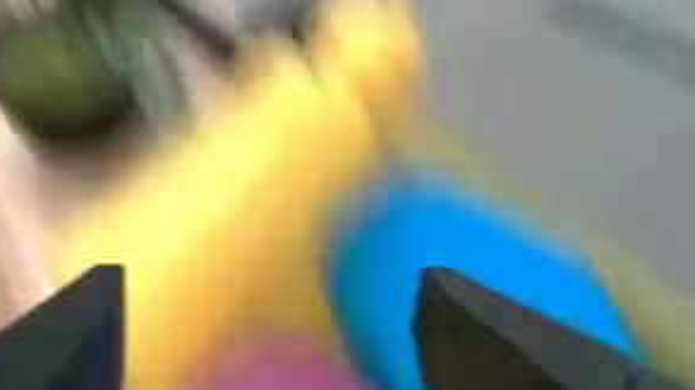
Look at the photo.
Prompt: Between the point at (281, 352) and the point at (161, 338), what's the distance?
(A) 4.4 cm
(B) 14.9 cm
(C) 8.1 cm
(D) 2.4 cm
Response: (A)

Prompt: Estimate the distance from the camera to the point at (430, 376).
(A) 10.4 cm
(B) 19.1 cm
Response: (A)

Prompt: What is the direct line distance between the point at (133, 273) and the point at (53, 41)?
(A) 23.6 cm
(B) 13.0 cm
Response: (A)

